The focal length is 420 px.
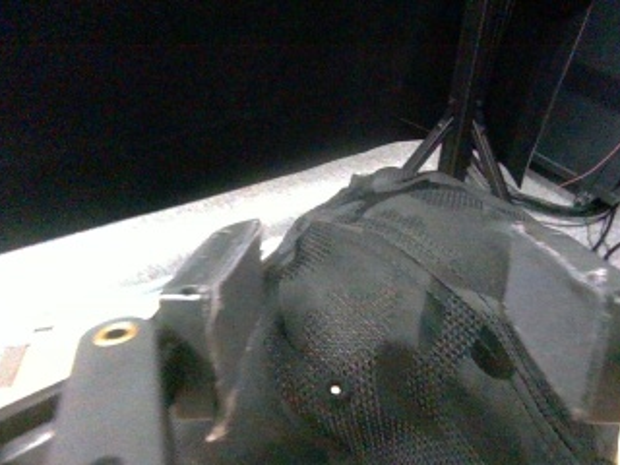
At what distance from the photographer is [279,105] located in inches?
46.46

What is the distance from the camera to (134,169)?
1120 mm

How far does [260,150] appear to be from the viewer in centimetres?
124.2

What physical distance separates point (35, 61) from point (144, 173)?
33.7cm

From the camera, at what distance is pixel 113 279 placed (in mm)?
1048

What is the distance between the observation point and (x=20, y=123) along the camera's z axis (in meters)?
0.946

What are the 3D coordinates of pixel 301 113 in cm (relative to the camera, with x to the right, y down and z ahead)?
(-2.2, -34.5, 122.4)

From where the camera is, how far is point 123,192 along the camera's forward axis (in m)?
1.148

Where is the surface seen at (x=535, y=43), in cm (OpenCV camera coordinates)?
(64.9, -54.3, 115.6)

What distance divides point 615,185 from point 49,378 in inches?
61.98

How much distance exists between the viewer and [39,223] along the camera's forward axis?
1104 millimetres

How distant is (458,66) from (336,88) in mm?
380

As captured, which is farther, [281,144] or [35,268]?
[281,144]

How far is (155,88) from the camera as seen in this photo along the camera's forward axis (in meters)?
1.019

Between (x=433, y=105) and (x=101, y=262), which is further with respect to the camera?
(x=433, y=105)

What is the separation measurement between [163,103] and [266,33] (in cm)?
30.4

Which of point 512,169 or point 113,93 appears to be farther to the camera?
point 512,169

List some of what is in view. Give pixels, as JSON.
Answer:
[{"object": "mesh crown", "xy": [398, 320]}]
